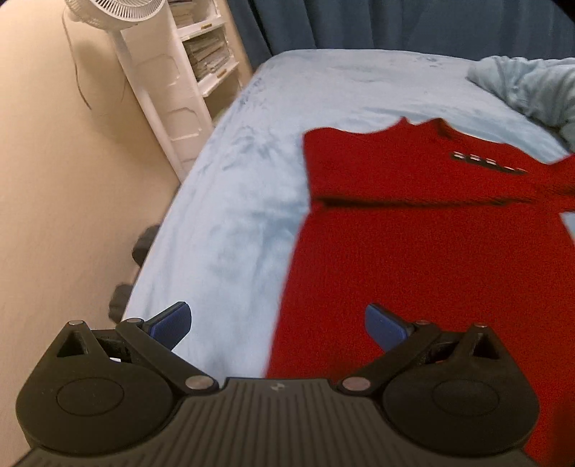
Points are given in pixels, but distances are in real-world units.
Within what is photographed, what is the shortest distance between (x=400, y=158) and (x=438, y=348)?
377 millimetres

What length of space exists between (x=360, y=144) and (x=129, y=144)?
814mm

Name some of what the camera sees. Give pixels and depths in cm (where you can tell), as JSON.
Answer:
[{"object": "dress", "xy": [431, 234], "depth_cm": 30.9}, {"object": "fan", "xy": [118, 10]}]

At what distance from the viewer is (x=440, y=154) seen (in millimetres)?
385

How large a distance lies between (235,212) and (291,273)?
0.148 meters

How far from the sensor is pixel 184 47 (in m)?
0.737

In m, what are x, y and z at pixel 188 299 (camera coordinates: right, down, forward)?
(-0.118, 0.072, 0.323)

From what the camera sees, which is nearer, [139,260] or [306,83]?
[306,83]

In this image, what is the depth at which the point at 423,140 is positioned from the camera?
417 mm

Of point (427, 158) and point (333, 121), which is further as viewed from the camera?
point (333, 121)

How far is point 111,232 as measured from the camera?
761 mm

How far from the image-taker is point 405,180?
35.7cm

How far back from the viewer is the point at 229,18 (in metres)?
0.917

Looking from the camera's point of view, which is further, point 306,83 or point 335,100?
point 306,83

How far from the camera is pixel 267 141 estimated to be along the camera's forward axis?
1.713 feet

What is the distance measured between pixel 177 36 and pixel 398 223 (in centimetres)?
87.2

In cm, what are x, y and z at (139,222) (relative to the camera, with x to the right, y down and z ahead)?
(-52.4, -7.3, 89.7)

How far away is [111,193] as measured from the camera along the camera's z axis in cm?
75.3
